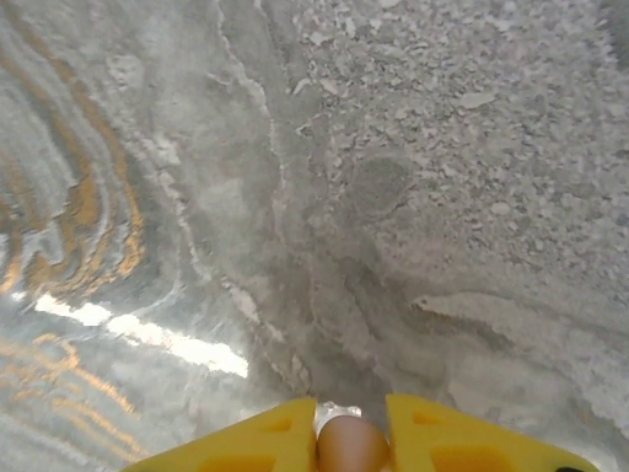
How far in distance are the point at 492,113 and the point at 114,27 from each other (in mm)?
69

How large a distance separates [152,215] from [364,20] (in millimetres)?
53

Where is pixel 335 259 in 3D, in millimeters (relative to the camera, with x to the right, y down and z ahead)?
(4, 5, 93)

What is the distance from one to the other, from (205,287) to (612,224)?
3.11 inches

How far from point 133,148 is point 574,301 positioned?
89 millimetres

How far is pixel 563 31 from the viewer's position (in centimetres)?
7.9

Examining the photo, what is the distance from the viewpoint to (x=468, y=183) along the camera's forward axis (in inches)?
3.41

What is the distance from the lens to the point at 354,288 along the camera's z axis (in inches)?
3.70

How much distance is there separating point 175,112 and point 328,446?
65mm

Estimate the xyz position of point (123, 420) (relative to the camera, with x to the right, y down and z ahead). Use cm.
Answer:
(-4.2, 4.0, 10.7)

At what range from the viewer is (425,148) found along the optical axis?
0.09m

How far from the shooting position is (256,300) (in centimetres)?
9.7

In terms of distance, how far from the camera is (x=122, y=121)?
91mm

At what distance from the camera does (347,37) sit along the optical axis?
8.3 centimetres

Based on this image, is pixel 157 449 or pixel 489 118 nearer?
pixel 489 118

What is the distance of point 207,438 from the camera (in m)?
0.08

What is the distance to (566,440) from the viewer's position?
0.10m

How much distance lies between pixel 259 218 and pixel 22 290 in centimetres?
5.2

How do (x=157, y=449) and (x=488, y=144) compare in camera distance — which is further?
(x=157, y=449)

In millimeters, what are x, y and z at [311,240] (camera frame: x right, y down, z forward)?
(0, 1, 93)
